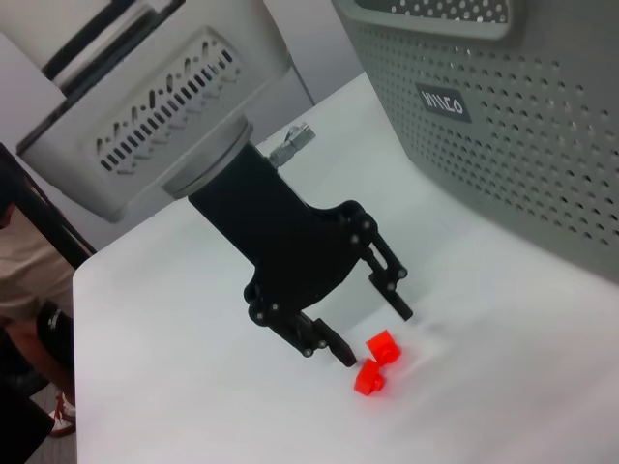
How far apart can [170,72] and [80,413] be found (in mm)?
371

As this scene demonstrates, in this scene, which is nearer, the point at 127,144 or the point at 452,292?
the point at 127,144

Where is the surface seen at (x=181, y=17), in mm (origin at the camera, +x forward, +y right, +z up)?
(203, -46, 75)

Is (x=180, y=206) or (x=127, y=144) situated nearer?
(x=127, y=144)

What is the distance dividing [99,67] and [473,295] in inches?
10.19

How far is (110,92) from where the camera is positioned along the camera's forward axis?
0.208 meters

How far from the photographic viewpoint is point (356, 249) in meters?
0.309

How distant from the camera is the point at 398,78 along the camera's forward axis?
404 millimetres

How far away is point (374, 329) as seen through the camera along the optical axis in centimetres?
39.2

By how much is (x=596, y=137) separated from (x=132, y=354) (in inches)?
16.13

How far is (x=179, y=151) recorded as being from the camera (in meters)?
0.226

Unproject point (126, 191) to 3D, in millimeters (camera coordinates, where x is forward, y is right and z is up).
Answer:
(227, -73, 17)

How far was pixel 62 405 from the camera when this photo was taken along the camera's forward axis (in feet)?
5.803

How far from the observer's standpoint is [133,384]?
0.480 meters

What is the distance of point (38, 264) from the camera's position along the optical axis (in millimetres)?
1363

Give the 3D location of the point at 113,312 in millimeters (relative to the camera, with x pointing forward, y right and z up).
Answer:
(591, -203, -78)

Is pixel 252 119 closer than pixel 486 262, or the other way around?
pixel 486 262

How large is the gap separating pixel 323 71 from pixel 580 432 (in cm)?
67.3

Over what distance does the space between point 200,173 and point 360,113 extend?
444 mm

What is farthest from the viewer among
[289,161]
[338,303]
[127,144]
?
[289,161]

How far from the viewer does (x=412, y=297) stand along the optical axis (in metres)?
0.397

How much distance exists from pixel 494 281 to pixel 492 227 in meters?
0.053

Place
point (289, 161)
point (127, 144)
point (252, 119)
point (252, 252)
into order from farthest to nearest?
point (252, 119) → point (289, 161) → point (252, 252) → point (127, 144)
